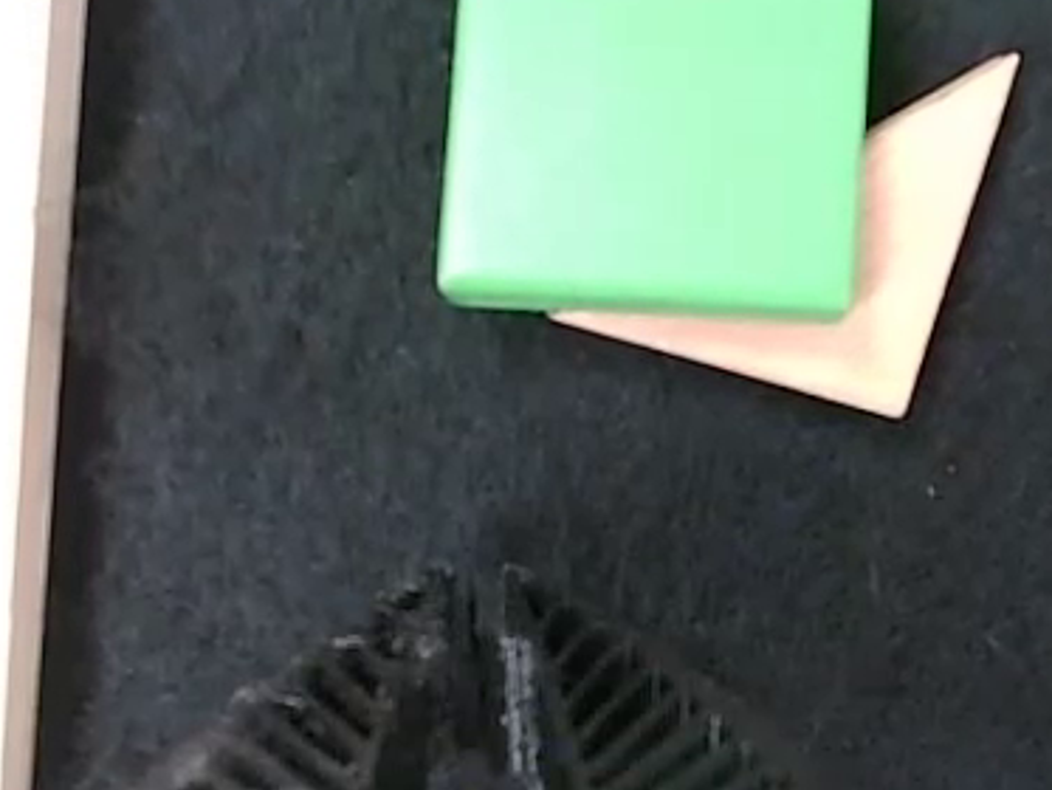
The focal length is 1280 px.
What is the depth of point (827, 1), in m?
0.107
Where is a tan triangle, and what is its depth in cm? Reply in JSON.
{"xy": [929, 150], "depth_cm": 11.6}
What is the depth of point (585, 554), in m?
0.129
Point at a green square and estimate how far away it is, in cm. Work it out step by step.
Pixel: (661, 66)
Opposite edges: (452, 98), (863, 111)
Size in the image = √((863 − 452)² + (111 − 98)²) = 411 px
True size ≈ 3.5 cm
Distance from the camera = focal length × true size ÷ size in the image = 1280 × 3.5 ÷ 411 = 10.9 cm
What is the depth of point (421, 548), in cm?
12.8
